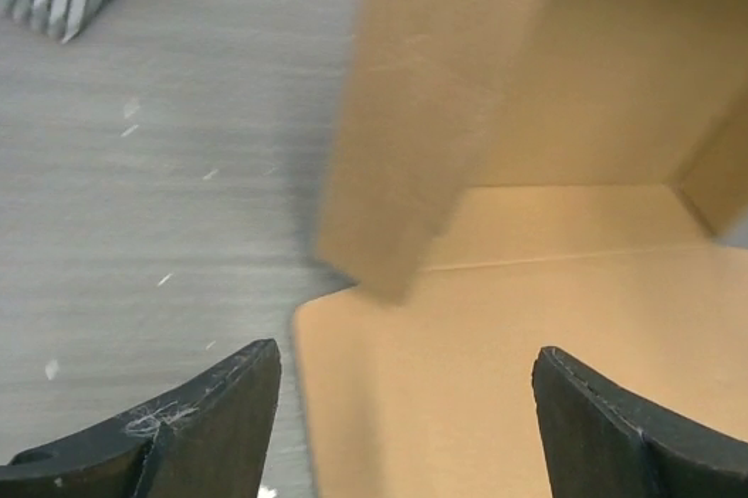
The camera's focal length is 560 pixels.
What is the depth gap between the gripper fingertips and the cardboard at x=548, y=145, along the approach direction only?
220mm
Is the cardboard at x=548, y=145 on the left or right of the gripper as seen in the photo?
Right
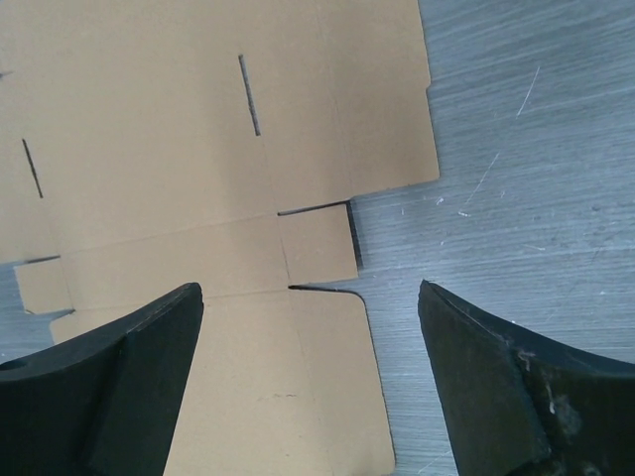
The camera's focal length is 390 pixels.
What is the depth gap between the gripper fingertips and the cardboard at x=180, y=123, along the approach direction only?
200mm
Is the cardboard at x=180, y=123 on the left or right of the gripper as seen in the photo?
Left
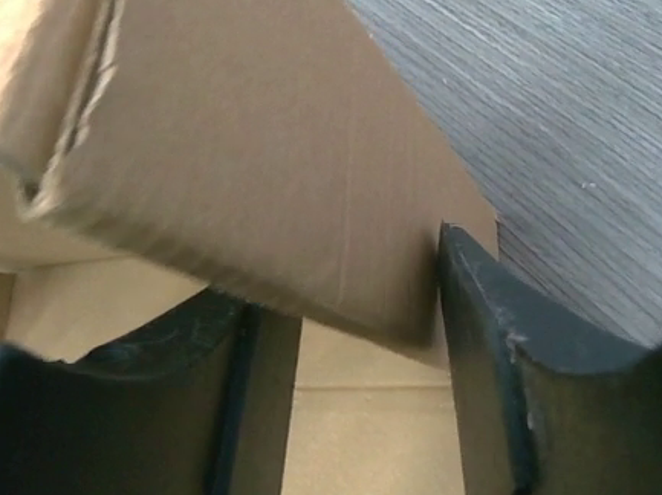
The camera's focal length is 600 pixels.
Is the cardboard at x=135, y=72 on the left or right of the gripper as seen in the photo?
Left
